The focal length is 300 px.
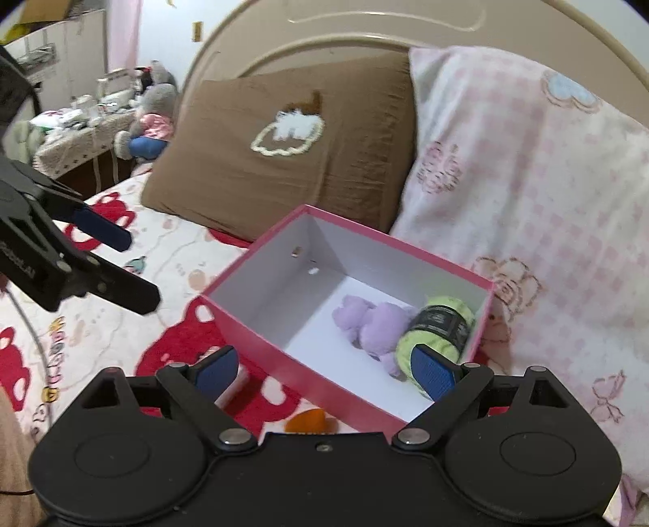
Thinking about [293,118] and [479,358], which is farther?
[293,118]

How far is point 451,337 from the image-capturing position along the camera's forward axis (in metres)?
0.317

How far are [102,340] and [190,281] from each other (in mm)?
191

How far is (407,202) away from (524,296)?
20.7 centimetres

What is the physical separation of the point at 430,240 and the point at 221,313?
279mm

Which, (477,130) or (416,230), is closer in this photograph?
(477,130)

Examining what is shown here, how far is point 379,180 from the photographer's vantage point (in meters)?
0.409

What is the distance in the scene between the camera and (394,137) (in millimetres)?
384

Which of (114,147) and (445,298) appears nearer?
(445,298)

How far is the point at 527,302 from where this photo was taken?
308 mm

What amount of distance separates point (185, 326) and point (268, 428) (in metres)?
0.205

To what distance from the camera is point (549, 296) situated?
0.286 metres

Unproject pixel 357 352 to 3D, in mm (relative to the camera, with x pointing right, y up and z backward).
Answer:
(44, -93, -388)

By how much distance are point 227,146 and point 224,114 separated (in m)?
0.109

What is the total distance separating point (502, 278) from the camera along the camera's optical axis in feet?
1.073

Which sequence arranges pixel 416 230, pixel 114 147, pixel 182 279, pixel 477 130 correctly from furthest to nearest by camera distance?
pixel 114 147 > pixel 182 279 > pixel 416 230 > pixel 477 130

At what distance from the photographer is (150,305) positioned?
14.9cm

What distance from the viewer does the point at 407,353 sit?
0.330 meters

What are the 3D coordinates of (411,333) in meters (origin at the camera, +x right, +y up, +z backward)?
(0.102, -0.059, -0.340)

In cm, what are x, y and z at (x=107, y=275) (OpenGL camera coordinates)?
(-10.7, 0.3, -12.2)

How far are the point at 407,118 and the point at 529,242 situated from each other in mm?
239

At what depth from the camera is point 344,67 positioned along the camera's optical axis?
39.9 centimetres

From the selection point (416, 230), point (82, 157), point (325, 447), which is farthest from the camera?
point (82, 157)
